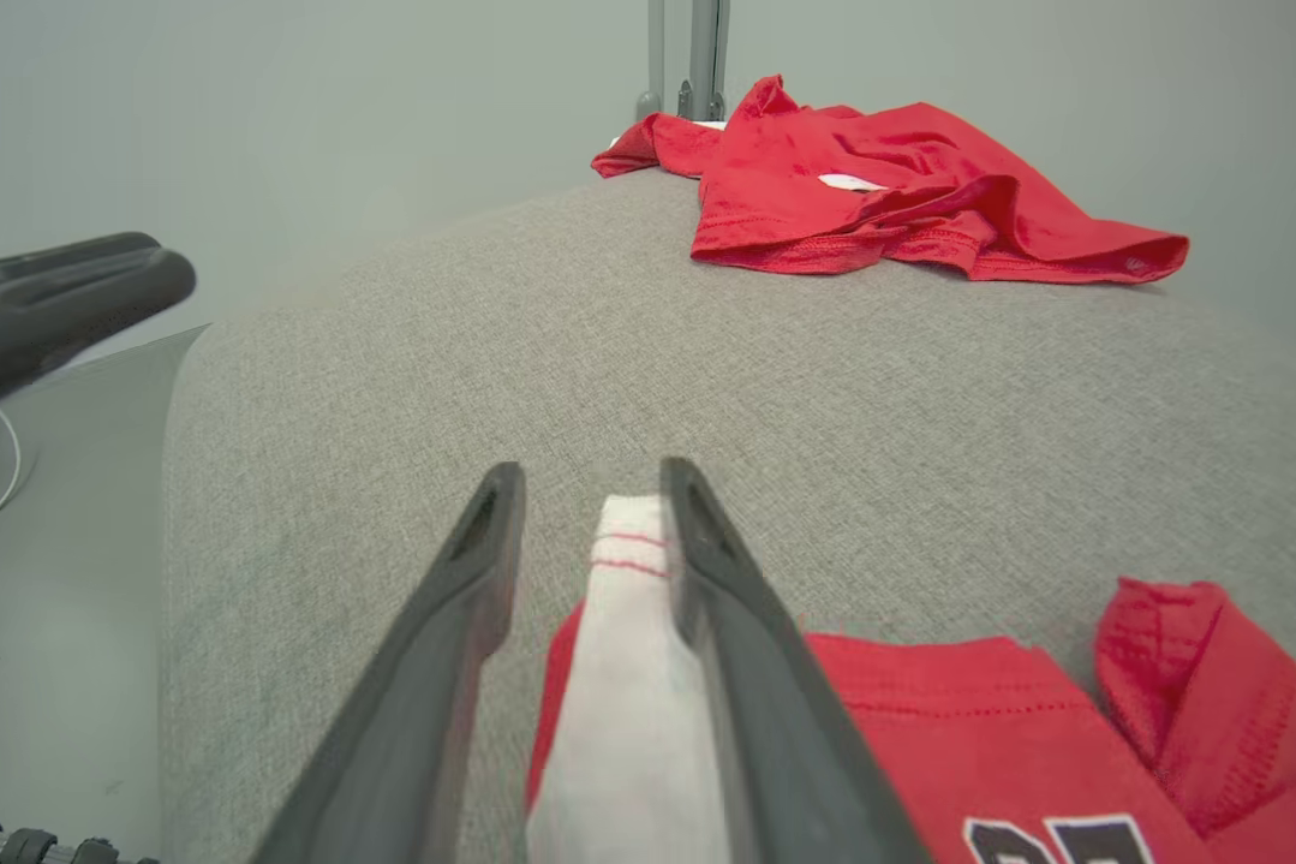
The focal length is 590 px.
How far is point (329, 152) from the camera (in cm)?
79.8
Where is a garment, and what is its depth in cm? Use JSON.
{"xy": [840, 188], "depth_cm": 32.4}
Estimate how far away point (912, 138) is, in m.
0.404
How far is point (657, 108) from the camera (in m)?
0.963
